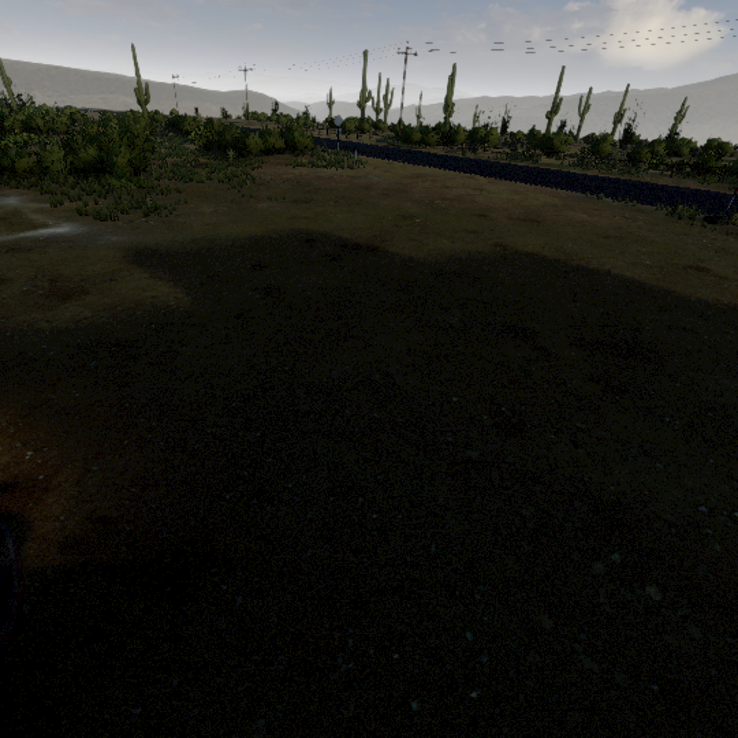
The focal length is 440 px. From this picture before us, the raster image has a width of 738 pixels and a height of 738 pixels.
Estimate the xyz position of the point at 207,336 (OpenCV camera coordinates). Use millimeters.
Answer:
(-2547, -500, 6834)

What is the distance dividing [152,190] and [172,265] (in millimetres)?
11912

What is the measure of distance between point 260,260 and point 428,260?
4151 mm

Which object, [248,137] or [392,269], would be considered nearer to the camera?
[392,269]

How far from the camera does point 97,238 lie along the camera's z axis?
11773 millimetres

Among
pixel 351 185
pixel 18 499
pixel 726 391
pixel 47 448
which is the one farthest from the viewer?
pixel 351 185

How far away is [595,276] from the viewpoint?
1049 centimetres

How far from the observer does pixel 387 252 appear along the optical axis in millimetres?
11713

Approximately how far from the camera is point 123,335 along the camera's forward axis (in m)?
6.71

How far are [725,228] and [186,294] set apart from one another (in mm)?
17518

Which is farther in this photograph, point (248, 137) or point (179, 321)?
point (248, 137)

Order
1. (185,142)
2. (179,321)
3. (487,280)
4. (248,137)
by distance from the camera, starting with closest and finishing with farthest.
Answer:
(179,321) < (487,280) < (248,137) < (185,142)

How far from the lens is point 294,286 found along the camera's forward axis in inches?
359

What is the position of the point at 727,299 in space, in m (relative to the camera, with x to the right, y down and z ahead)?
(7.59, -1.45, 9.51)

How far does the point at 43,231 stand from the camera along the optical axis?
12316 mm

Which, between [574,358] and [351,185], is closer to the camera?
[574,358]

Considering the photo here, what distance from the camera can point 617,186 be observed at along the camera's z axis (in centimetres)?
2352

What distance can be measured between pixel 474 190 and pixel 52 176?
64.4ft

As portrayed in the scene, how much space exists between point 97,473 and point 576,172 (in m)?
32.8

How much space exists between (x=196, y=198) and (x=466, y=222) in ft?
35.1

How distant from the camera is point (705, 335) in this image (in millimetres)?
7758

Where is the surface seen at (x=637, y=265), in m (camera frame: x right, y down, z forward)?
(6.82, -2.61, 11.41)

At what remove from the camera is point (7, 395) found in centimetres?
520
